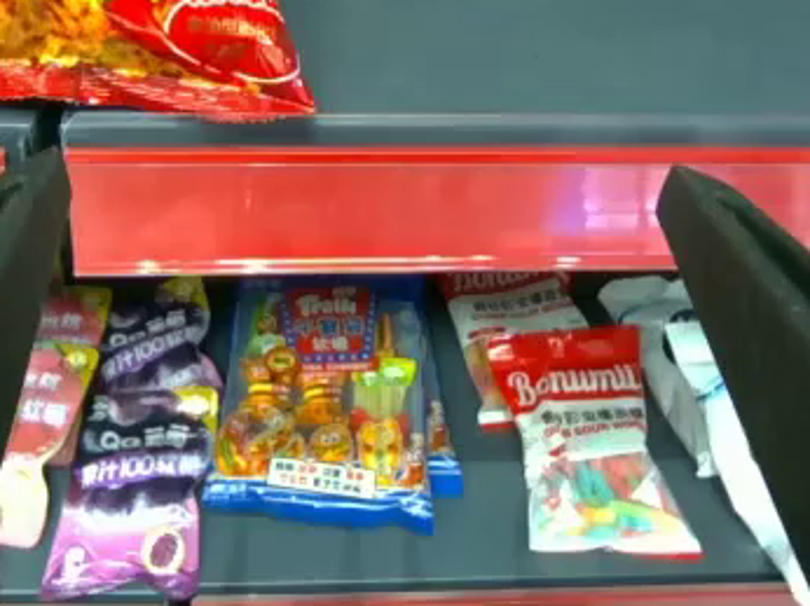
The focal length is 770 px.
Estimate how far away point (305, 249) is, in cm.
24.3
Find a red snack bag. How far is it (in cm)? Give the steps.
Location: (602, 508)
Edges: (567, 332), (614, 547)
Size in the image = √((614 - 567)² + (547 - 332)²) = 220 px
True size ≈ 16.1 cm
Depth = focal length × true size / size in the image = 770 × 16.1 / 220 = 56.4 cm
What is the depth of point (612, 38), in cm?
27.9
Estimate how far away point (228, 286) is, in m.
0.675
